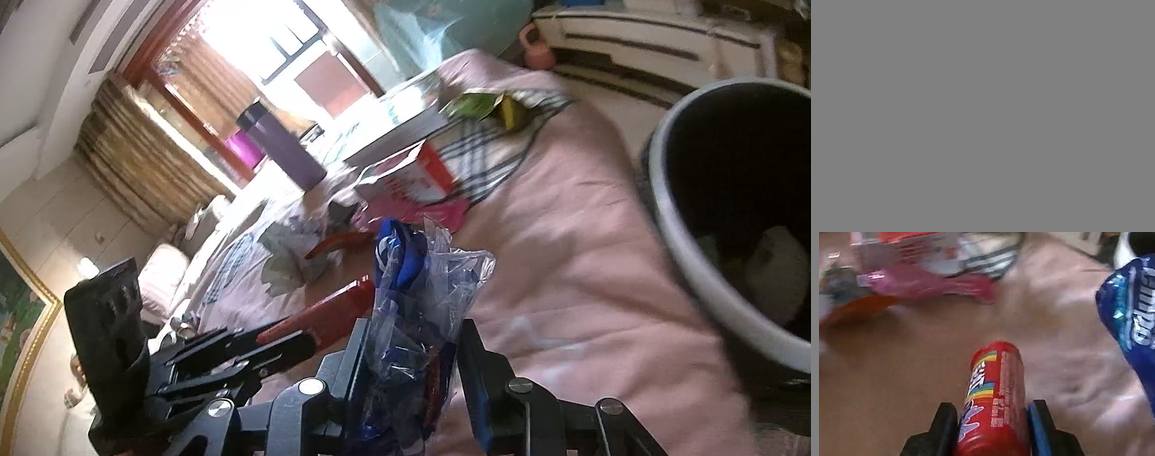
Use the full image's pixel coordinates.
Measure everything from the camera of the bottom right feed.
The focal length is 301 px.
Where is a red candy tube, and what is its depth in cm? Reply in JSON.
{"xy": [993, 417], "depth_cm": 10.1}
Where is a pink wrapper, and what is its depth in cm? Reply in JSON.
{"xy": [926, 283], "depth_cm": 21.3}
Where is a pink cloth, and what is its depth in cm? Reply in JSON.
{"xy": [857, 403], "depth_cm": 16.5}
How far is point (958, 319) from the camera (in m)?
0.22
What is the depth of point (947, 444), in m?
0.09
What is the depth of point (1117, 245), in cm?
31.8
